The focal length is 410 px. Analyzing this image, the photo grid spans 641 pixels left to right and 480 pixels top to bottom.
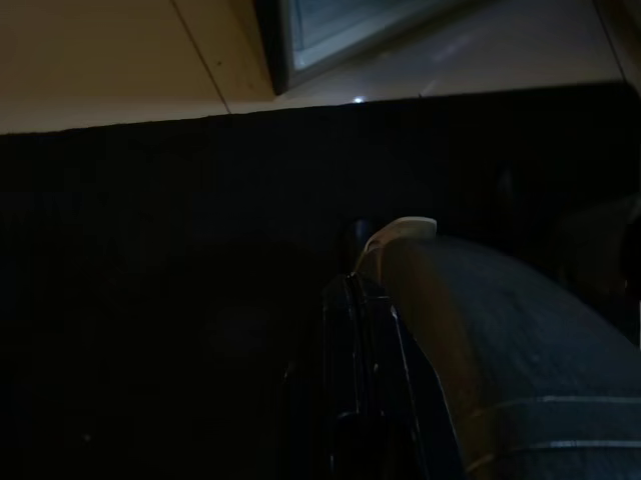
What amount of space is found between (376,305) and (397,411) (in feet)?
0.08

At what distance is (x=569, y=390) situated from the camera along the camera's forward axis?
113 mm

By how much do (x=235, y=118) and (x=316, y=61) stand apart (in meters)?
0.14

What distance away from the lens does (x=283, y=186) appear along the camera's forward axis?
2.027 ft

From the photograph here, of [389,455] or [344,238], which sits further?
[344,238]

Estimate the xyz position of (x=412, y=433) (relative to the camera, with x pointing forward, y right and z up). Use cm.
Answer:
(6.5, 1.4, -3.2)

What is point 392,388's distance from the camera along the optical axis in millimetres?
72

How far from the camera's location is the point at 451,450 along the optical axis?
6.2cm

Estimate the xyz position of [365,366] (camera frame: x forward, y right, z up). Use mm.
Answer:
(75, 8, -25)

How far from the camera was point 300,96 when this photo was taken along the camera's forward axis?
0.62 metres

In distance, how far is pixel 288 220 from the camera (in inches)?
24.38

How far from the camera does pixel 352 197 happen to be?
629 millimetres

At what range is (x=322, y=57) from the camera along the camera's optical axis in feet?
1.92

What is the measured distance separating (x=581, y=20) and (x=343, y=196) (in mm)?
631

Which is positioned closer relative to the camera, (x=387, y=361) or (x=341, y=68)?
(x=387, y=361)

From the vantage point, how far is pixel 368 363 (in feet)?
0.25

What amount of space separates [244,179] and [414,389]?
0.57 metres

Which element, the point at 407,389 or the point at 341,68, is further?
the point at 341,68

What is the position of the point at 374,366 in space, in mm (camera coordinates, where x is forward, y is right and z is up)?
(75, 9, -25)

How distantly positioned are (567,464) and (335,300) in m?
0.07
